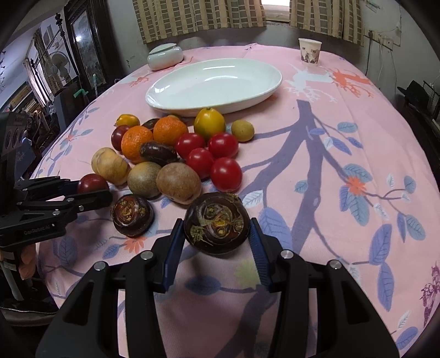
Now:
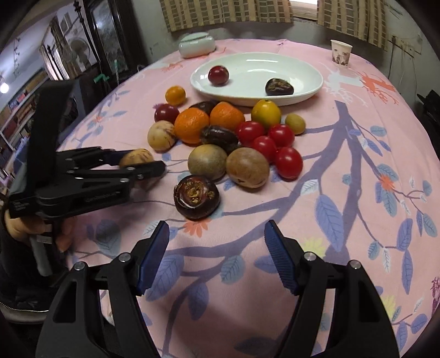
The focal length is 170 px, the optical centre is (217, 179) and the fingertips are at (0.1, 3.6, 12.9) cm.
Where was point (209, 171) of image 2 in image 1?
[143, 189]
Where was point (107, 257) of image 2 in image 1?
[66, 271]
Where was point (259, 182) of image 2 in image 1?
[187, 198]
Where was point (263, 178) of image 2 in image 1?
[191, 194]
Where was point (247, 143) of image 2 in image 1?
[185, 157]
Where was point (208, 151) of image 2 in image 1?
[143, 169]
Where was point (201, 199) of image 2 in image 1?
[133, 216]
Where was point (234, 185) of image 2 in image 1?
[171, 202]
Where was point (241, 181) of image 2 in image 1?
[171, 198]
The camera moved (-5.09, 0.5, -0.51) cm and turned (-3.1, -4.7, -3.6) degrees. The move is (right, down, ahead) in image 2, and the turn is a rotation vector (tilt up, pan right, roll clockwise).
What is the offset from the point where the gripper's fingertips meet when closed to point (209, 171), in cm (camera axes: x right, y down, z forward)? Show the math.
Match in image 1: (143, 189)
Lens distortion: too large to triangulate
Estimated depth ≈ 16.4 cm
Right of the camera = (x - centre x) · depth / focal length = (209 - 217) · 16.4 / 170 = -0.8 cm
Down from the camera = (y - centre y) · depth / focal length = (171 - 179) · 16.4 / 170 = -0.8 cm
From the fingertips = (right, down, depth) - fingertips = (-0.8, -0.8, 16.4) - (0.1, 3.6, 12.9) = (-0.9, -4.4, 3.5) cm
Would the fingertips close on that exact spot? no
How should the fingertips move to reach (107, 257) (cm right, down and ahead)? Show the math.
Match in image 1: (66, 271)
Lens distortion: too large to triangulate
Estimated depth ≈ 13.3 cm
Right of the camera ≈ -11.4 cm
Down from the camera ≈ 8.0 cm
From the fingertips = (right, down, depth) - fingertips = (-11.4, 8.0, 13.3) - (0.1, 3.6, 12.9) = (-11.5, 4.4, 0.4) cm
Would the fingertips close on that exact spot? no
